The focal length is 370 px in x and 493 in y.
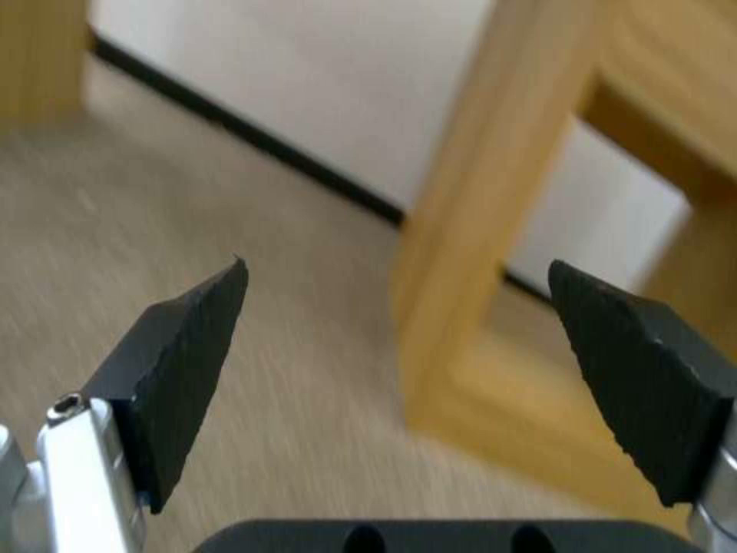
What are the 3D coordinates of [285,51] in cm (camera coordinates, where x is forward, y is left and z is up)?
(90.1, 20.4, 40.7)

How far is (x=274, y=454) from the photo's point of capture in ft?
1.42

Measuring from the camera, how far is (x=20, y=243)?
1.410 feet

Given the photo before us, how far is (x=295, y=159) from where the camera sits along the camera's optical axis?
0.99 meters

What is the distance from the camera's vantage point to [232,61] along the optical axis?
90.7 centimetres

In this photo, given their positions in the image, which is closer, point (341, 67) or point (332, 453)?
point (332, 453)

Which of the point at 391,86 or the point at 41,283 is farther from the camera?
the point at 391,86

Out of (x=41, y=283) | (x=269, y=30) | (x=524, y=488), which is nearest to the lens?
(x=41, y=283)

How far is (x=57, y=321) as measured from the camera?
0.40 meters

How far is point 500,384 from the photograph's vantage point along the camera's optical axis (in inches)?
23.16

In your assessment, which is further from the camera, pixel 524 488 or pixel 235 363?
pixel 524 488

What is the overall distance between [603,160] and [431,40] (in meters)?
0.51

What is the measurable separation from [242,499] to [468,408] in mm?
322

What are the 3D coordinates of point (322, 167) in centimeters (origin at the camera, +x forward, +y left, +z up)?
(99.4, 12.9, 21.8)

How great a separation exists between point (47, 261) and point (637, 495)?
0.87 meters

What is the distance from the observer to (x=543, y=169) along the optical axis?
428mm

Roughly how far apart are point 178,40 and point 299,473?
2.742 ft

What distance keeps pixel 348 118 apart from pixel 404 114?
0.14 metres

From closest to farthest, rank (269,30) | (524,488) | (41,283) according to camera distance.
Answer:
(41,283), (524,488), (269,30)

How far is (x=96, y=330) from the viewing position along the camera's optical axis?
1.353 ft

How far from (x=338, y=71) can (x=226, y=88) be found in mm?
279

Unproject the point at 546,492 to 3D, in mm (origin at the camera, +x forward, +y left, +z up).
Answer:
(635, -295, -272)

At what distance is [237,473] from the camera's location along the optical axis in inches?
15.56
